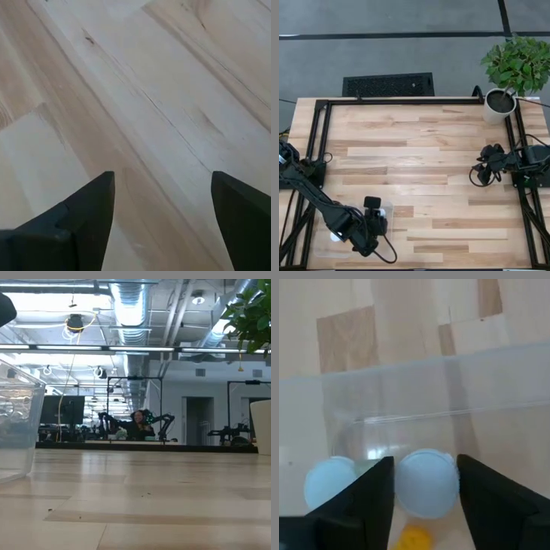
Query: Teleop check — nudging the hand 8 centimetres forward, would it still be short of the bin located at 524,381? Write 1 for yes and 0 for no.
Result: 0
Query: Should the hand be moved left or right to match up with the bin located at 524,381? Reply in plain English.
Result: Going by the photo, right.
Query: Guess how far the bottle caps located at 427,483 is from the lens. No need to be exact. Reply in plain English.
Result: Somewhere near 10 centimetres.
